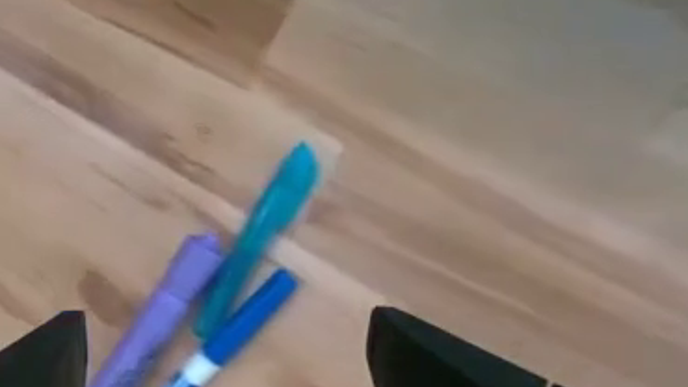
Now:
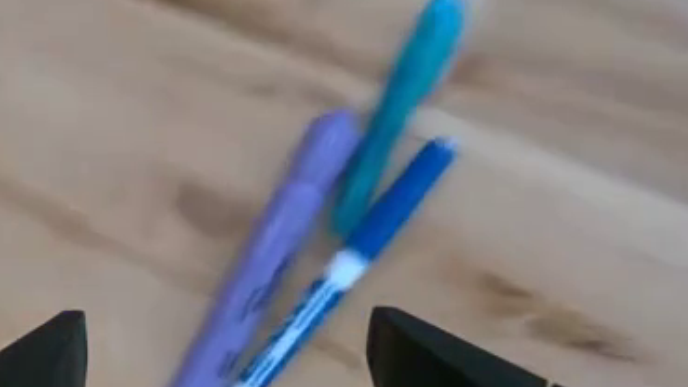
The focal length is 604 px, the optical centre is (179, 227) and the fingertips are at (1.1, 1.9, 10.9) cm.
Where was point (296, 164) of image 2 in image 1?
[169, 273]
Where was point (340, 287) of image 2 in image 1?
[193, 383]
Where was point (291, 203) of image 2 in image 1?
[160, 306]
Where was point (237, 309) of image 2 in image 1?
[109, 386]
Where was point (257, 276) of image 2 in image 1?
[128, 360]
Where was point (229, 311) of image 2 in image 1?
out of view
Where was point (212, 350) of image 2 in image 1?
out of view
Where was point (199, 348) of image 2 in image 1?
out of view
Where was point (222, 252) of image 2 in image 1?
[110, 333]
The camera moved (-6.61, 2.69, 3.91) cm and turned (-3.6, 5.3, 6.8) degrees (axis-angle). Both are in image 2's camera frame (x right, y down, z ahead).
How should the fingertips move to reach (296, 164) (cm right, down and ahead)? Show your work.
Match in image 1: (169, 273)
Lens distortion: small
Without the rotation = (169, 273) rotated by (3.6, -5.3, -6.8) degrees = (116, 239)
Disparity in x = 116 - 296 = -180 px
Pixels from centre = 116 - 179 = -63 px
Depth = (focal length * move right - pixels from centre * move ahead) / disparity = (604 * (-6.61) - (-63) * 3.91) / (-180) = (-3992.44 - (-246.33)) / (-180) = -3746.11 / (-180) = 20.8 cm
Right of the camera = (x - centre x) * depth / focal length = (296 - 179) * 20.8 / 604 = 4.0 cm
Down from the camera = (y - centre y) * depth / focal length = (164 - 227) * 20.8 / 604 = -2.2 cm
Offset = (right, down, depth) - fingertips = (4.0, -2.2, 20.8) - (1.1, 1.9, 10.9) = (2.9, -4.1, 9.9) cm
Is that point where the fingertips would close? no
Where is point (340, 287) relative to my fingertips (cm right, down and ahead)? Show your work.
Match in image 1: (193, 383)
Lens distortion: small
Without the rotation = (193, 383) rotated by (3.6, -5.3, -6.8) degrees = (153, 344)
Disparity in x = 153 - 340 = -187 px
Pixels from centre = 153 - 179 = -26 px
Depth = (focal length * move right - pixels from centre * move ahead) / disparity = (604 * (-6.61) - (-26) * 3.91) / (-187) = (-3992.44 - (-101.66)) / (-187) = -3890.78 / (-187) = 20.8 cm
Right of the camera = (x - centre x) * depth / focal length = (340 - 179) * 20.8 / 604 = 5.5 cm
Down from the camera = (y - centre y) * depth / focal length = (287 - 227) * 20.8 / 604 = 2.1 cm
Offset = (right, down, depth) - fingertips = (5.5, 2.1, 20.8) - (1.1, 1.9, 10.9) = (4.4, 0.2, 9.9) cm
Is that point where the fingertips would close? no
